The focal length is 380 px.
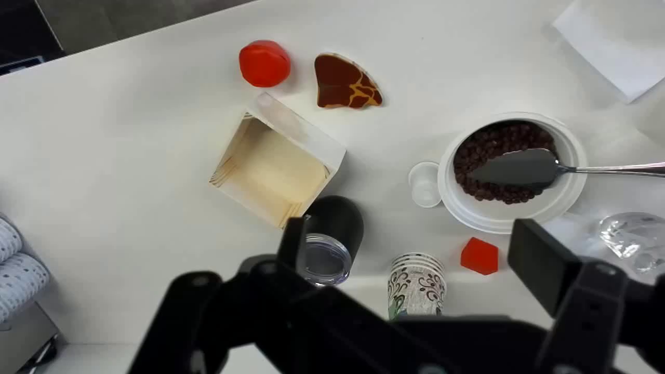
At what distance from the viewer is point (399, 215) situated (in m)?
0.547

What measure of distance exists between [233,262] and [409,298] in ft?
1.063

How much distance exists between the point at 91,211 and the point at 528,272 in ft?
2.400

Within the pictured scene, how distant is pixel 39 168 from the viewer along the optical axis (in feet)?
2.126

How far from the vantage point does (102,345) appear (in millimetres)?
911

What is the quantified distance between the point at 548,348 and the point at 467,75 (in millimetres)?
406

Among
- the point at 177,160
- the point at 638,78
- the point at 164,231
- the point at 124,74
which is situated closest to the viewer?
the point at 638,78

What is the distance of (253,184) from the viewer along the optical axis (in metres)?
0.558

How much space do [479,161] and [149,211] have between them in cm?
52.8

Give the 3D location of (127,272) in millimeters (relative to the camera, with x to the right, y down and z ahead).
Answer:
(-407, 165, 748)

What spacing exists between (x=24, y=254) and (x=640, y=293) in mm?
982

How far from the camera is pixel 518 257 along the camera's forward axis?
0.505 ft

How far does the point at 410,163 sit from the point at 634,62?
0.254 metres

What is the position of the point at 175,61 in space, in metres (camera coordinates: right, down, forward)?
(-0.208, -0.166, 0.497)

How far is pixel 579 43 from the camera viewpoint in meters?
0.392

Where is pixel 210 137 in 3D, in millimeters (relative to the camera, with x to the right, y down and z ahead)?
(-178, -74, 546)

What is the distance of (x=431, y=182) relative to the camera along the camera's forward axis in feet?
1.505

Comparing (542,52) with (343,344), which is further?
(542,52)

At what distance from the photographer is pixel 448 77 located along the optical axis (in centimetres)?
43.7

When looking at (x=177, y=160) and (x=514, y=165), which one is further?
(x=177, y=160)

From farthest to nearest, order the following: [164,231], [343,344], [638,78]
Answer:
[164,231] > [638,78] > [343,344]

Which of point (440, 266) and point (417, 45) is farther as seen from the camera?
point (440, 266)

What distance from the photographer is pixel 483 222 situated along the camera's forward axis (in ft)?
1.533
